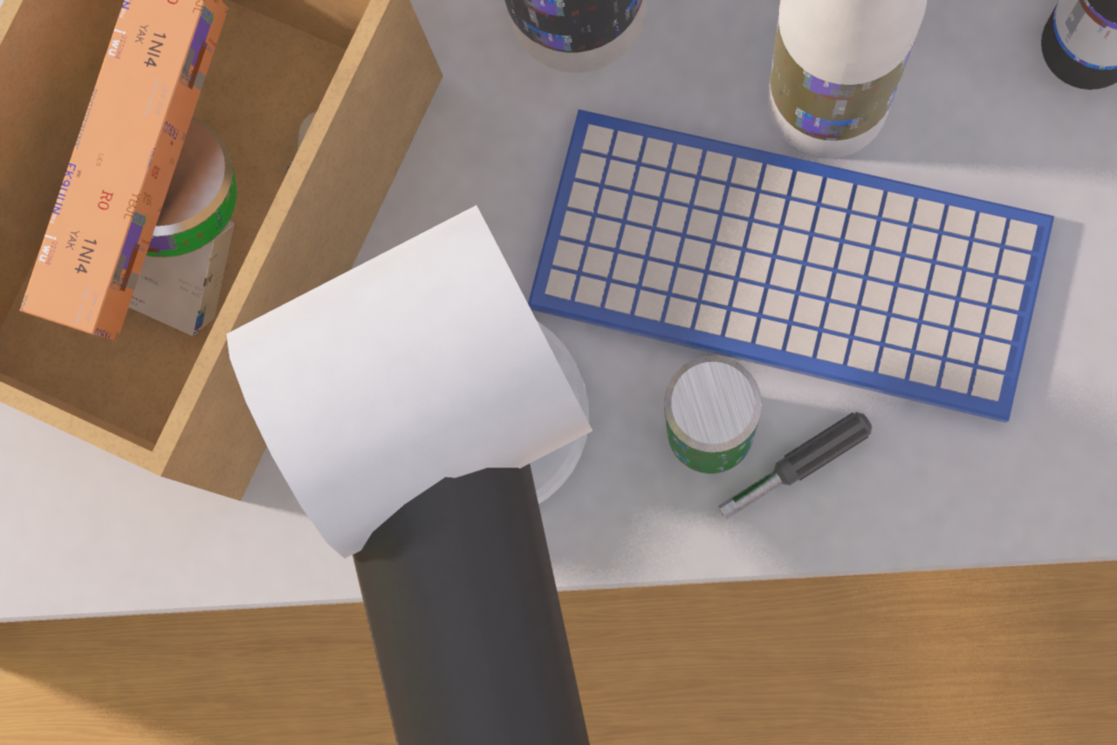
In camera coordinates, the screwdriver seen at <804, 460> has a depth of one thousand seventy-four millimetres.
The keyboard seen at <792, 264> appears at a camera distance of one thousand ninety-two millimetres.
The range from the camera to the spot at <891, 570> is one thousand seventy-eight millimetres.
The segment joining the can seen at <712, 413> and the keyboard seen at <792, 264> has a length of one hundred sixty-six millimetres.
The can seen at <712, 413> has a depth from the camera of nine hundred sixty-five millimetres.
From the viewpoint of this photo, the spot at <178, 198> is one thousand forty millimetres away.
